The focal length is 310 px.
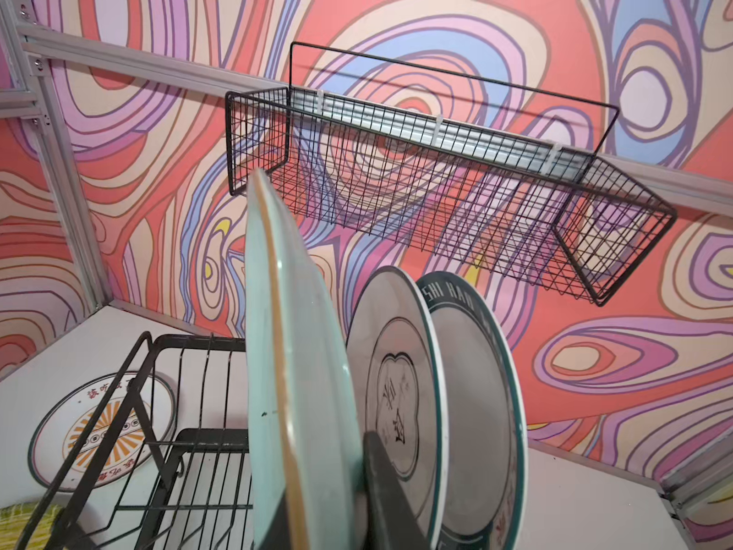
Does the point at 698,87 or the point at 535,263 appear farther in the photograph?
the point at 535,263

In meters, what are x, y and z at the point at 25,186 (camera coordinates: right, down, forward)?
(-0.585, -0.143, 0.472)

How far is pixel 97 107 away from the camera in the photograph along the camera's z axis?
46.7 centimetres

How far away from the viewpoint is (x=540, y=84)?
15.19 inches

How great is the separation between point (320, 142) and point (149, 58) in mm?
259

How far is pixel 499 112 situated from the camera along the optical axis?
1.330 ft

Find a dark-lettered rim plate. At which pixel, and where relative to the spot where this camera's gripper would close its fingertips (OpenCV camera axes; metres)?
(482, 405), offset (0.083, 0.028, 0.111)

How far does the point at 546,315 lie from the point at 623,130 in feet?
0.826

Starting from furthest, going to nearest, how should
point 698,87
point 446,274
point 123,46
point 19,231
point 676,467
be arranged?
1. point 676,467
2. point 19,231
3. point 123,46
4. point 698,87
5. point 446,274

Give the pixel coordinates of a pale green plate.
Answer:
(296, 357)

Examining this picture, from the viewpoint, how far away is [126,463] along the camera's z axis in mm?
401

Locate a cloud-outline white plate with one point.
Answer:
(396, 381)

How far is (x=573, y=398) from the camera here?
0.577 meters

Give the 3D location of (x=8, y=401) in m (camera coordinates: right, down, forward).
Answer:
(-0.562, 0.186, 0.428)

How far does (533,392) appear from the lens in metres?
0.587

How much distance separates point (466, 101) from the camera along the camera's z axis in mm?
405

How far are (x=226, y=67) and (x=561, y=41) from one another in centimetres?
42.0

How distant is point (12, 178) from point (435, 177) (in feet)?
2.235

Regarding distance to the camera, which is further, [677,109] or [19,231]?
[19,231]

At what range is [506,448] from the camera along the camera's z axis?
6.96 inches
